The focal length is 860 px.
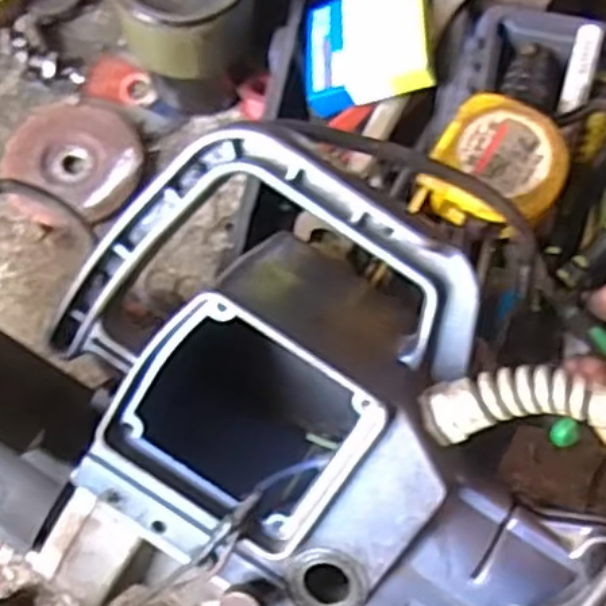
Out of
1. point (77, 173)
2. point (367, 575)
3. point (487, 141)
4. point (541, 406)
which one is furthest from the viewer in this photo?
point (77, 173)

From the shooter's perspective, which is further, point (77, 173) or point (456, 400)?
point (77, 173)

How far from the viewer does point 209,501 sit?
0.382 m

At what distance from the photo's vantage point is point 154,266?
1.862ft

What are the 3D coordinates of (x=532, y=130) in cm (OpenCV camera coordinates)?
(12.9, -9.7, 47.8)

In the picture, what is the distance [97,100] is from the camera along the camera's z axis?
0.611m

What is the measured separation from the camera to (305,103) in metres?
0.548

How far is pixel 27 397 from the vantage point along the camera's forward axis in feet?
1.411

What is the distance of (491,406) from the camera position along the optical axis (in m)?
0.353

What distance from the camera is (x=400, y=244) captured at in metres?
0.370

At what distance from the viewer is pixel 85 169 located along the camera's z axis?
593mm

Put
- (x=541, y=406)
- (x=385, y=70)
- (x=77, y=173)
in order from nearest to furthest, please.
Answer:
1. (x=541, y=406)
2. (x=385, y=70)
3. (x=77, y=173)

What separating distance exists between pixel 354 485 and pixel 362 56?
0.289 meters

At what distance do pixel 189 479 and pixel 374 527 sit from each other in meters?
0.085

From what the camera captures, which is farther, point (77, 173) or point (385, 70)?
point (77, 173)

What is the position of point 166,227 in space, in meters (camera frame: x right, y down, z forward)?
(-0.060, -0.033, 0.390)

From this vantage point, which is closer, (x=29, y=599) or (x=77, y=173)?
(x=29, y=599)

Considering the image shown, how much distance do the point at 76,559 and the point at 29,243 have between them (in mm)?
233

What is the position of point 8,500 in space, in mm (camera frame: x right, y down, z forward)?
(-140, 95, 419)

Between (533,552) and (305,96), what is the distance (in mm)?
310

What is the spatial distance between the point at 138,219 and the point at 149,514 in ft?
0.438

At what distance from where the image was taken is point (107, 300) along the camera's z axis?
0.408m

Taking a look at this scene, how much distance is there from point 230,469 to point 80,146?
260 mm
